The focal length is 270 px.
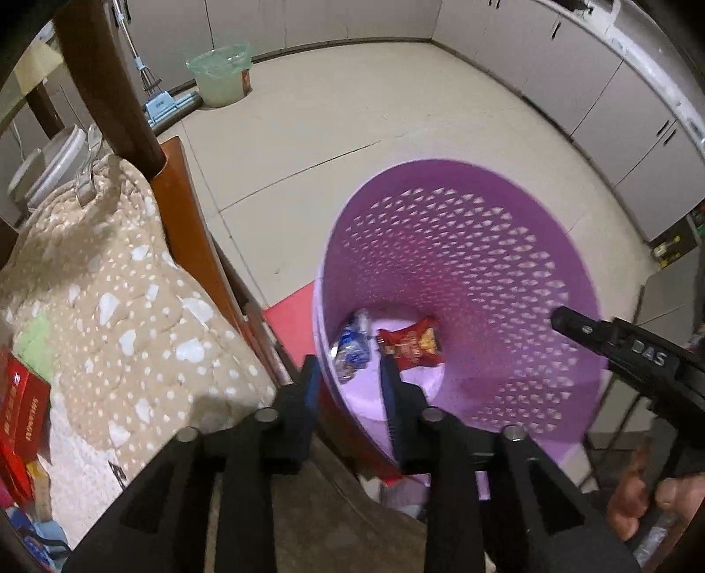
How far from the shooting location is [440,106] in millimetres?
906

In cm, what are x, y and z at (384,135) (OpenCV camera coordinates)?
(10.9, -51.8, 78.0)

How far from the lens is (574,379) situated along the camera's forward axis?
0.14 meters

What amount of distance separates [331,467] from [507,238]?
221mm

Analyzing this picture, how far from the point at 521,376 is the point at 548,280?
9.0cm

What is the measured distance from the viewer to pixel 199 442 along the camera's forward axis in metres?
0.06

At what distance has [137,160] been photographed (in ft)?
0.40

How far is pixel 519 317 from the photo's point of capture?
225mm

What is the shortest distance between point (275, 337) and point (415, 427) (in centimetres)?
32.6

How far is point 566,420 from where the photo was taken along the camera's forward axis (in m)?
0.12

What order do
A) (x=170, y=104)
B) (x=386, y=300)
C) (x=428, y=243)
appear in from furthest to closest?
(x=170, y=104) > (x=386, y=300) > (x=428, y=243)

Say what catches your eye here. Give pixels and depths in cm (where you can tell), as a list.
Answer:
- green bucket [220,75]
- mop [159,104]: 64.9 cm
- blue label [353,348]: 32.3 cm
- red box [22,410]
- purple lattice basket [485,247]: 23.0 cm
- red snack packet [412,346]: 34.8 cm

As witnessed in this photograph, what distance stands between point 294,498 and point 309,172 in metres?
0.74

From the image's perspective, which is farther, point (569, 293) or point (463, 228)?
point (463, 228)

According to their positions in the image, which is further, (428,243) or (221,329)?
(428,243)

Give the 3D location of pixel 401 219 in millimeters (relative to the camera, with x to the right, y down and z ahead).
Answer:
(41, -59, 211)

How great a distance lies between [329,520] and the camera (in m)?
0.08

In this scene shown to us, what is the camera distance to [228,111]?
2.573 ft
